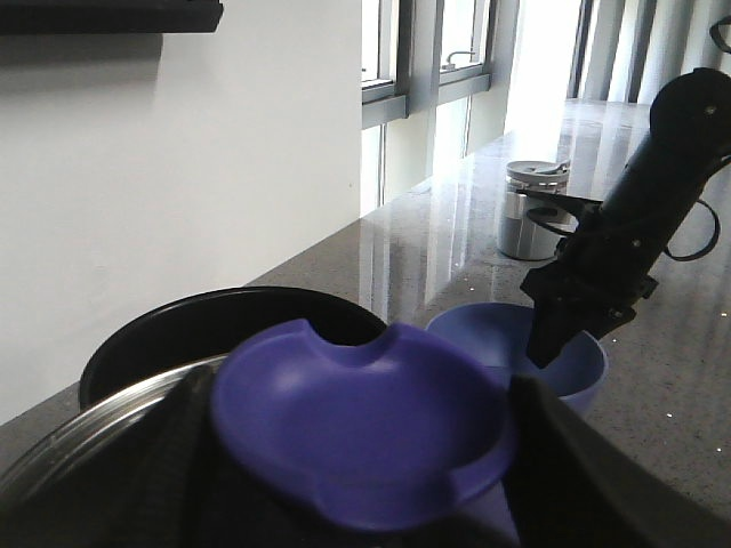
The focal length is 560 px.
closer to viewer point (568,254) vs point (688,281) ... point (568,254)
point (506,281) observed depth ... 726 mm
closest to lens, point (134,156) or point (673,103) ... point (673,103)
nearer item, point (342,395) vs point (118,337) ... point (342,395)
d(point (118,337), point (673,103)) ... 410 mm
